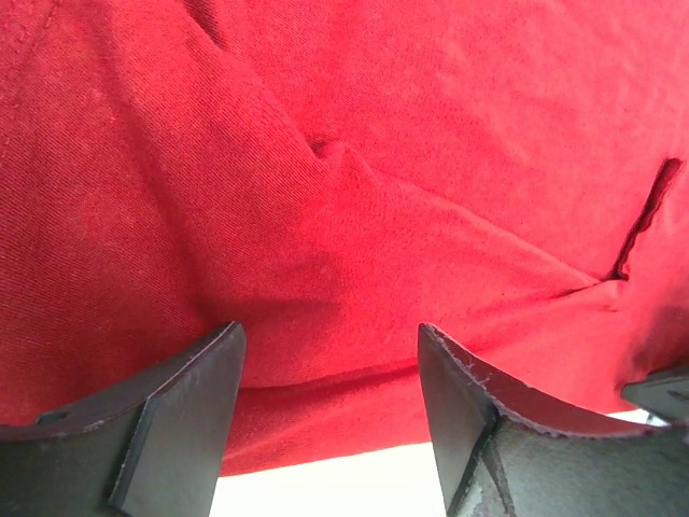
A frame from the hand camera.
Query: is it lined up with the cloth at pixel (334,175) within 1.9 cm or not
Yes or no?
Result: No
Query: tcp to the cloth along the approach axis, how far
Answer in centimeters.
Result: 3.9 cm
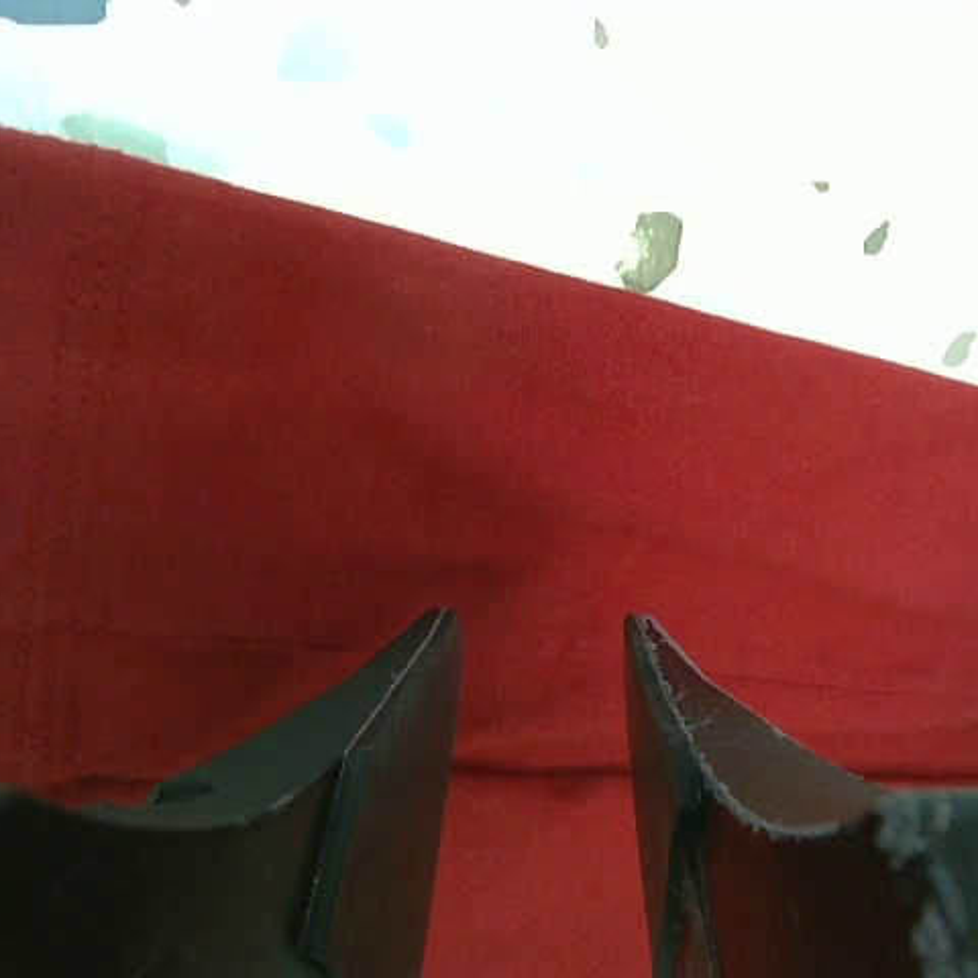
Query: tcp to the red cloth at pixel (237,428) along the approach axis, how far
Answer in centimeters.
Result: 1.5 cm
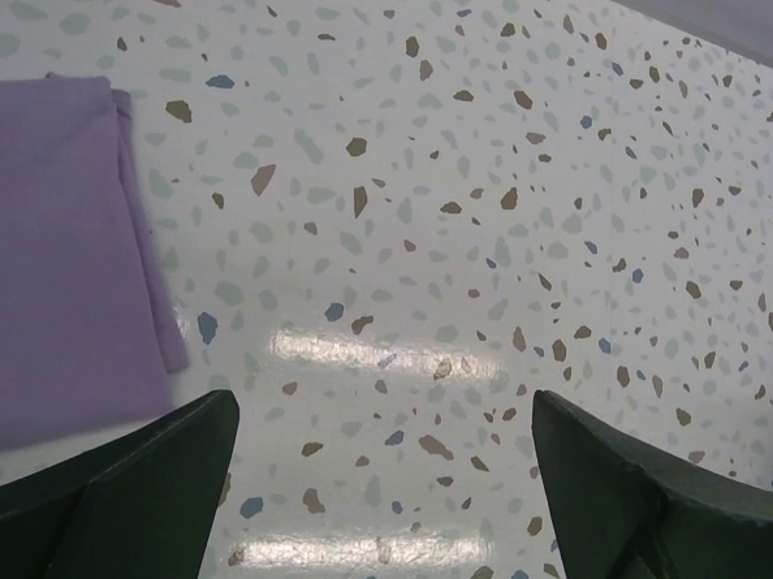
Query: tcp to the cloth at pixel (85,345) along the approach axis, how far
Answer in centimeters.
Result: 10.6 cm
